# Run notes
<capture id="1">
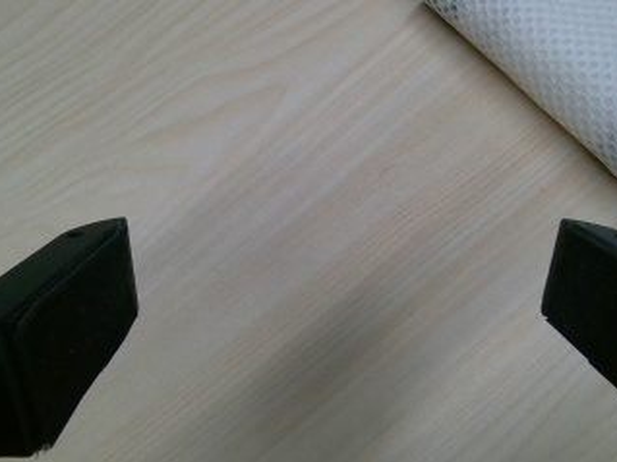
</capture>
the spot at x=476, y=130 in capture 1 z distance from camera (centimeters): 18.1
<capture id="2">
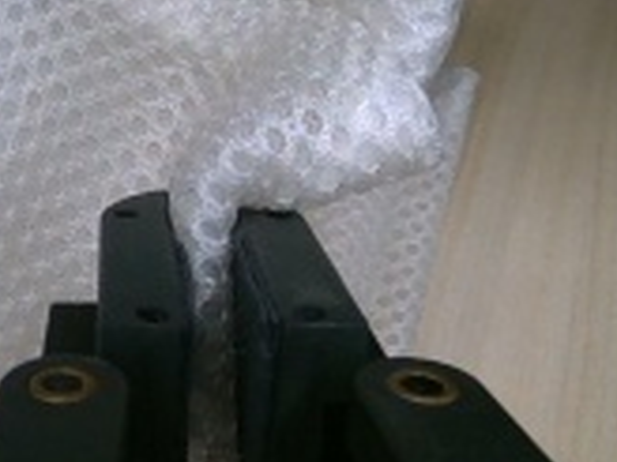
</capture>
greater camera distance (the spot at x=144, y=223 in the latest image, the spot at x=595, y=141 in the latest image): spot at x=595, y=141 in the latest image
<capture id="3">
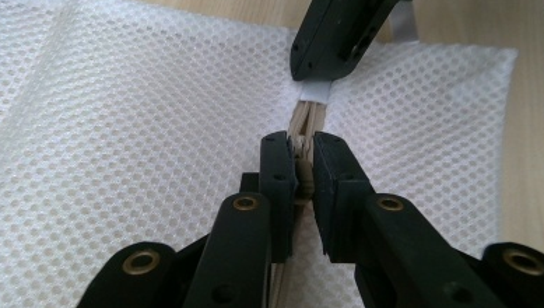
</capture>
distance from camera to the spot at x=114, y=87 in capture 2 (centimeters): 11.3
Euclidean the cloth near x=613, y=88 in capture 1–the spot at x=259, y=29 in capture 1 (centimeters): 15.6
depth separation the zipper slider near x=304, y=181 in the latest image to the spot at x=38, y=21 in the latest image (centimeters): 4.8
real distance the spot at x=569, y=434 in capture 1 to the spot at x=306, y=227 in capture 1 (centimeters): 12.4
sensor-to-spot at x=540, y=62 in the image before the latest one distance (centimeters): 20.5
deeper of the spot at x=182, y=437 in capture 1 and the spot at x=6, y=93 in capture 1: spot at x=6, y=93 in capture 1
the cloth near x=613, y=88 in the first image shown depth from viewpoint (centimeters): 17.0
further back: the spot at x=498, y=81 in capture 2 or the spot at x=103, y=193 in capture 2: spot at x=498, y=81 in capture 2
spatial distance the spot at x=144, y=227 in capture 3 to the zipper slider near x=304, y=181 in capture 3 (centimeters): 6.1
